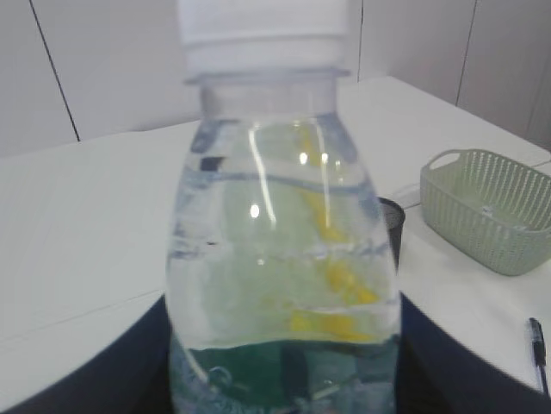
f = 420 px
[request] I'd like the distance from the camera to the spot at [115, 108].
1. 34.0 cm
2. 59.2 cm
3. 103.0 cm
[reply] 3.
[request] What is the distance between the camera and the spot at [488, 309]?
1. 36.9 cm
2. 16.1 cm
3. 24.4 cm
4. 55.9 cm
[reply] 4.
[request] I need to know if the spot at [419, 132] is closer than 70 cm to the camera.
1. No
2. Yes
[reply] 1.
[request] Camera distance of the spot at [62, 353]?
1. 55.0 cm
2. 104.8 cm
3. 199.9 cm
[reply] 1.
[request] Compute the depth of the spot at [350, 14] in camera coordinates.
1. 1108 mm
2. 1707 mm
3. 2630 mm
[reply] 1.
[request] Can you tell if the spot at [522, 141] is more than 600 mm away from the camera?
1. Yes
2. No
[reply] 1.
